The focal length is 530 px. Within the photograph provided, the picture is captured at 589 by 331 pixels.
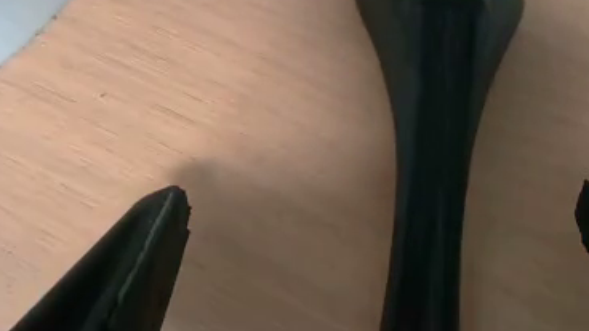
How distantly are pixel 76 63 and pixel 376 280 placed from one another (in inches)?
4.52

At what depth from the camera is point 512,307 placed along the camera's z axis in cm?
13.6

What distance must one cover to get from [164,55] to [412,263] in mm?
100

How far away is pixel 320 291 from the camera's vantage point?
144 millimetres

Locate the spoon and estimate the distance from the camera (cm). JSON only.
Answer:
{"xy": [426, 199], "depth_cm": 13.1}

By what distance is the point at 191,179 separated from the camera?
0.519 ft

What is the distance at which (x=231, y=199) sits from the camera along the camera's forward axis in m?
0.16

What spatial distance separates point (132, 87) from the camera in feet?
0.55

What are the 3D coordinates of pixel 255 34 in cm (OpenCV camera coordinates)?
(-1.2, -4.1, 17.0)

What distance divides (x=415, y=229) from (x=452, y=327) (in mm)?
26

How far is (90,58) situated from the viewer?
0.567ft

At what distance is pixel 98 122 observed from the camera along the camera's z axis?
167 mm

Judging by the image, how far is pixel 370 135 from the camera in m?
0.16

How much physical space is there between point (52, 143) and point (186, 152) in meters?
0.04

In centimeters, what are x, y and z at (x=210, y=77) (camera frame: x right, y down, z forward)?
(-2.6, -2.7, 17.0)
